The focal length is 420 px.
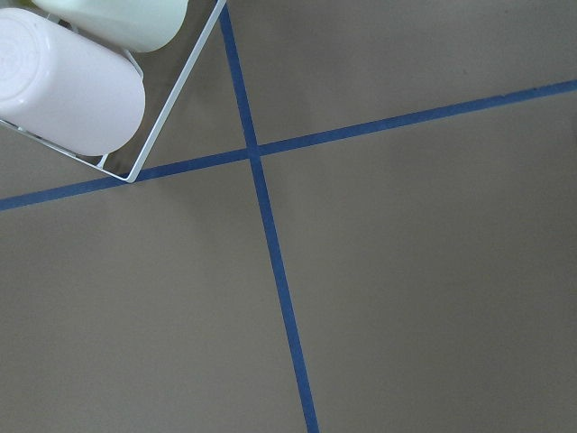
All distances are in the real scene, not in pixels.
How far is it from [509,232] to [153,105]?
1.114 feet

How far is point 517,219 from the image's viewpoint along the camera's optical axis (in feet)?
1.24

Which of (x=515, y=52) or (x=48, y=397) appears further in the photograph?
(x=515, y=52)

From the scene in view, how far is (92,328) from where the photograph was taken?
366mm

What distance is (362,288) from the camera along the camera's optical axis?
37.1 centimetres

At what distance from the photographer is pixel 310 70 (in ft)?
1.26

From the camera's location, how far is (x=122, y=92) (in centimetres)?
26.5

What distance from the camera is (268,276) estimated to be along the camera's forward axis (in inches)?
14.61

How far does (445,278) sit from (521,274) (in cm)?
6.8

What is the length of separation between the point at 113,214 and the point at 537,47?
41.8 cm

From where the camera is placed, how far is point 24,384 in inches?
14.24

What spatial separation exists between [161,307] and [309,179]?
0.565ft

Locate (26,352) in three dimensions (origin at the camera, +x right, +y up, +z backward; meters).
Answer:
(-0.228, -0.116, -0.364)

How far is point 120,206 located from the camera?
0.37 metres

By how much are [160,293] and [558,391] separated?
36.1 cm

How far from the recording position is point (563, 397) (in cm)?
36.7

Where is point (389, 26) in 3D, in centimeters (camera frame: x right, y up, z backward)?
(9.3, 17.8, -38.7)

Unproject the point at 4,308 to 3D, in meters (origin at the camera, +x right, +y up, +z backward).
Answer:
(-0.249, -0.078, -0.366)

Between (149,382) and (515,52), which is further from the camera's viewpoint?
(515,52)

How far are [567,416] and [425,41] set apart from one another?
359 millimetres
